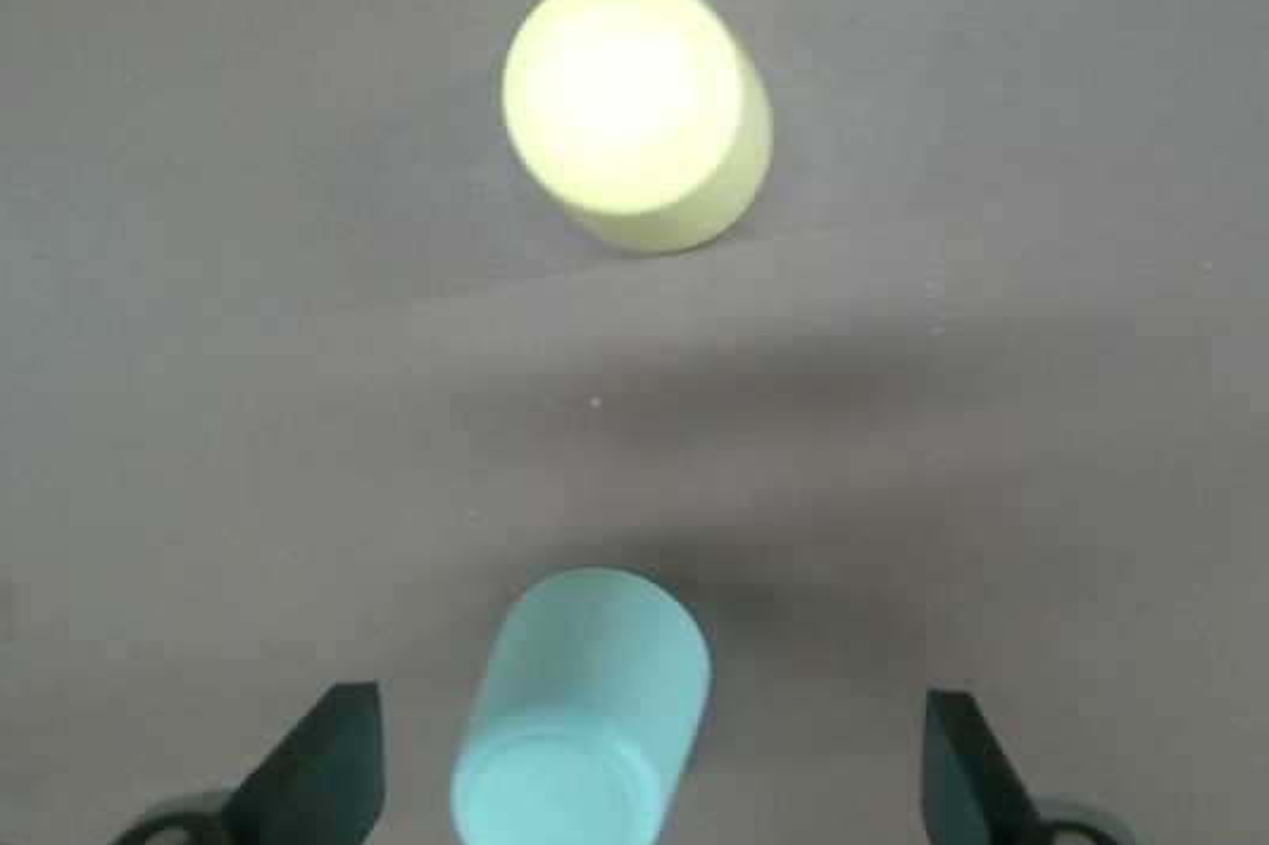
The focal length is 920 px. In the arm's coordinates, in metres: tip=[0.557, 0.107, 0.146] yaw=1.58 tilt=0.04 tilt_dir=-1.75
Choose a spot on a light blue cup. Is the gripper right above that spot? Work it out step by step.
Light blue cup: at (598, 677)
Going straight down, the gripper lands at: (702, 505)
Offset right in the image ≈ -0.027 m
Offset up in the image ≈ -0.036 m
Image right, in the arm's axes = (cos(yaw), sin(yaw)) = (cos(1.58), sin(1.58)) = (-0.009, 1.000)
Image up, in the arm's axes = (-sin(yaw), cos(yaw)) = (-1.000, -0.009)
Move = offset right × image right + offset up × image up = -0.027 × (-0.009, 1.000) + (-0.036) × (-1.000, -0.009) = (0.036, -0.027) m
New position = tip + move = (0.557, 0.107) + (0.036, -0.027) = (0.593, 0.080) m
Length of the move = √(0.036² + (-0.027)²) = 0.045 m
Lined up (within 0.02 m)? 0.045 ≥ 0.02, so no
